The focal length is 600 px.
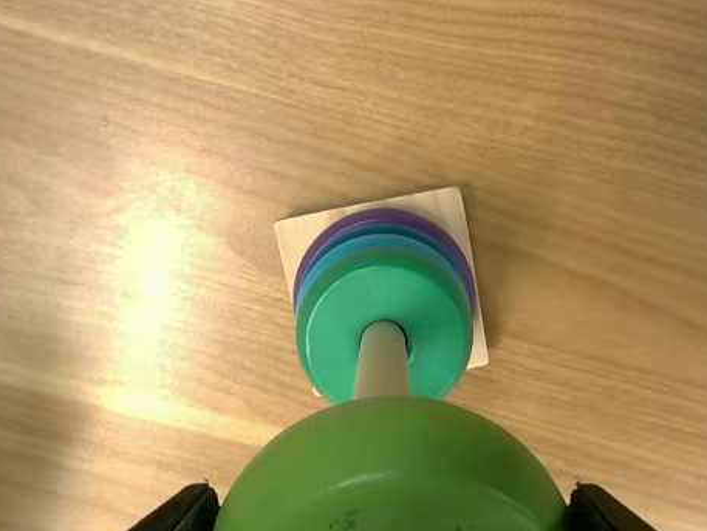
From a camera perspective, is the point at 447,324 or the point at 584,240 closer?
the point at 447,324

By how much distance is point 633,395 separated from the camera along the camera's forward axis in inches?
11.54

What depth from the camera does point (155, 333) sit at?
0.299 m

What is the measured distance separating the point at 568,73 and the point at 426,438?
23.6 centimetres

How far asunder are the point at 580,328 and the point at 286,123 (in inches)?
6.75

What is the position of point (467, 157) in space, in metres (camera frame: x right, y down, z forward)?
(0.053, -0.050, 0.278)

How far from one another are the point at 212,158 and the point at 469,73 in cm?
12.3

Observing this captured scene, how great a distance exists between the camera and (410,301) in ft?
0.620

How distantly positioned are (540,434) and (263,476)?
248 mm

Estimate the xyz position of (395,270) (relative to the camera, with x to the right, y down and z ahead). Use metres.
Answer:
(0.013, 0.002, 0.188)

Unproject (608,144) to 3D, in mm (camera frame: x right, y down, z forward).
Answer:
(118, -56, 273)

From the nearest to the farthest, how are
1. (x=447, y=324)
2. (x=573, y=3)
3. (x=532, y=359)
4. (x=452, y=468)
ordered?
1. (x=452, y=468)
2. (x=447, y=324)
3. (x=573, y=3)
4. (x=532, y=359)

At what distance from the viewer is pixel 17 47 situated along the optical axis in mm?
280

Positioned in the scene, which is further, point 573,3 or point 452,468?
point 573,3

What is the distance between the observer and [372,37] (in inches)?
10.68

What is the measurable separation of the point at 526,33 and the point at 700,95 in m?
0.085

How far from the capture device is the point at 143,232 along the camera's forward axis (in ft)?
0.955

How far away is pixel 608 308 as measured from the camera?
28.6cm

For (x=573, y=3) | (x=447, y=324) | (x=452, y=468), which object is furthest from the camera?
(x=573, y=3)

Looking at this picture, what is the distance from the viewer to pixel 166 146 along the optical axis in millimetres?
284

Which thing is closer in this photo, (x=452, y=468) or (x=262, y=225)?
(x=452, y=468)

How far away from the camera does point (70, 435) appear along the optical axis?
12.23 inches

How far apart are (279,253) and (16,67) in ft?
0.466
